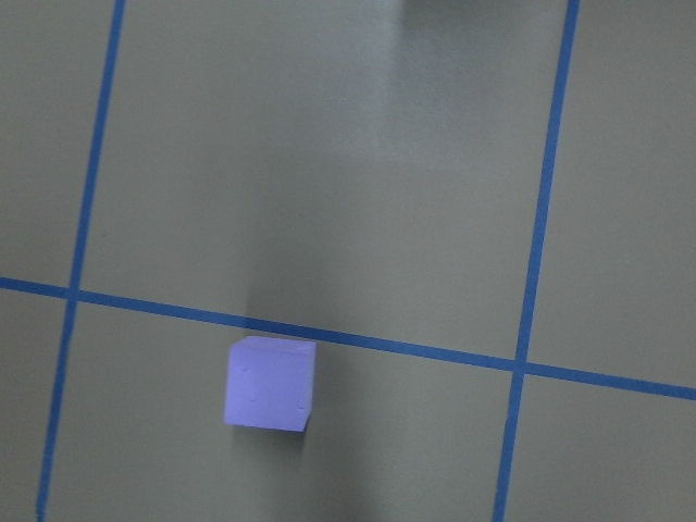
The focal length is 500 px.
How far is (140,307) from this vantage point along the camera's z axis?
1.588 feet

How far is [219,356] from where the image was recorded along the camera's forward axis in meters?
0.480

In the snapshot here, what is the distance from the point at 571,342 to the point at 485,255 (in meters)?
0.113

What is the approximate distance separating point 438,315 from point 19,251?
16.23 inches

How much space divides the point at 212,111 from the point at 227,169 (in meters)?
0.058

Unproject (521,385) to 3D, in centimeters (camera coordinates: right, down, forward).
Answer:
(16.2, 11.8, 46.8)

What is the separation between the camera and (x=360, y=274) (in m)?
0.476

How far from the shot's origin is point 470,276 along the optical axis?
472 mm

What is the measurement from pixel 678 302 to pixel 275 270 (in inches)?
14.83

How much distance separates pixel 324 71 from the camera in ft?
1.575

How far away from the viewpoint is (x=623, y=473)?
46.4 centimetres

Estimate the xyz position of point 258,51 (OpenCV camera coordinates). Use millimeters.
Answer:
(-87, -200, 483)

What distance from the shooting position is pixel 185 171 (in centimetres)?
48.4

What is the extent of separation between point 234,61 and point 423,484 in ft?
1.449

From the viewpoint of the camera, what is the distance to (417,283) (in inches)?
18.65

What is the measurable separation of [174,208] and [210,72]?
0.136 metres

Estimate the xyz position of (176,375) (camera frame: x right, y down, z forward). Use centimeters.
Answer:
(-16.5, 11.2, 48.2)

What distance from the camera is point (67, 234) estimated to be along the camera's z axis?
0.488 metres
